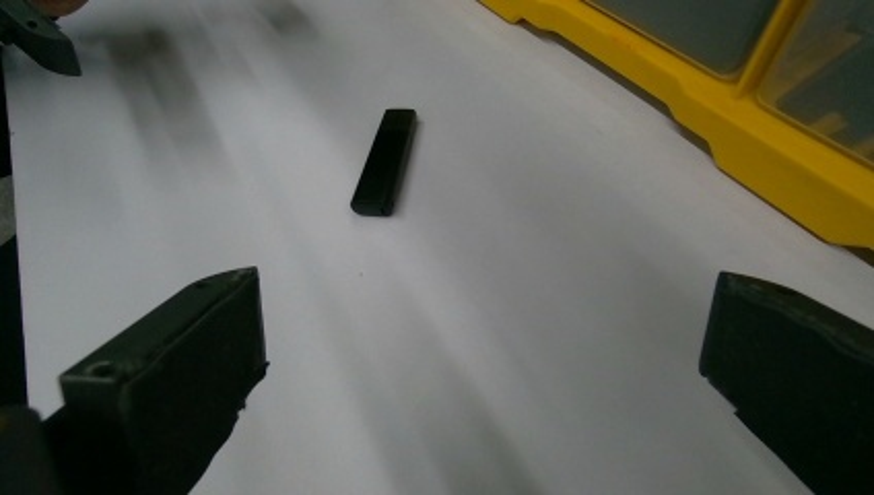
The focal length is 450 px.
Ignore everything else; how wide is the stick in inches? Approximately 0.7 in.
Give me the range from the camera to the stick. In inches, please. 8.0 in.
